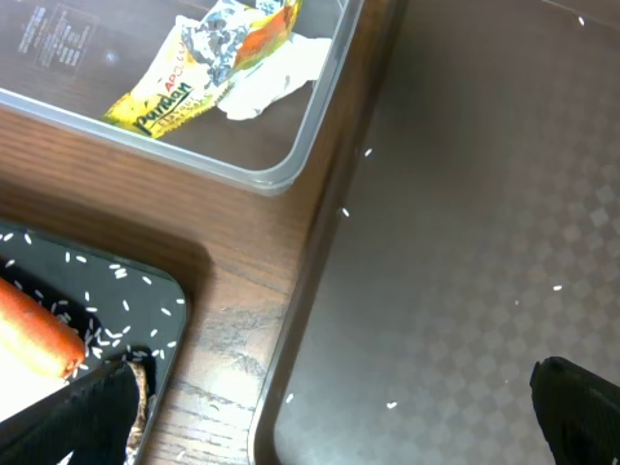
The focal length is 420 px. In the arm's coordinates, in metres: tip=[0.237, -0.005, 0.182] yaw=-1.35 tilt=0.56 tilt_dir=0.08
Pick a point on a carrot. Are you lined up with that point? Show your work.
Carrot: at (4, 310)
Spot straight below the gripper: (309, 311)
Gap right in the image: about -0.181 m
Gap up in the image: about 0.002 m
Image right, in the arm's axes = (cos(yaw), sin(yaw)) = (cos(-1.35), sin(-1.35)) = (0.219, -0.976)
Image up, in the arm's axes = (-sin(yaw), cos(yaw)) = (0.976, 0.219)
Move = gap right * image right + gap up * image up = -0.181 * (0.219, -0.976) + 0.002 * (0.976, 0.219) = (-0.038, 0.177) m
New position = tip + move = (0.237, -0.005) + (-0.038, 0.177) = (0.199, 0.172) m
Length of the move = sqrt((-0.038)^2 + 0.177^2) = 0.181 m
Lined up (within 0.02 m)? 0.181 >= 0.02, so no
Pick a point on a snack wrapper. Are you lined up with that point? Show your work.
Snack wrapper: at (217, 45)
Spot straight below the gripper: (309, 311)
Gap right in the image: about -0.060 m
Gap up in the image: about 0.163 m
Image right, in the arm's axes = (cos(yaw), sin(yaw)) = (cos(-1.35), sin(-1.35)) = (0.219, -0.976)
Image up, in the arm's axes = (-sin(yaw), cos(yaw)) = (0.976, 0.219)
Move = gap right * image right + gap up * image up = -0.060 * (0.219, -0.976) + 0.163 * (0.976, 0.219) = (0.146, 0.094) m
New position = tip + move = (0.237, -0.005) + (0.146, 0.094) = (0.383, 0.089) m
Length of the move = sqrt(0.146^2 + 0.094^2) = 0.174 m
Lined up (within 0.02 m)? 0.174 >= 0.02, so no
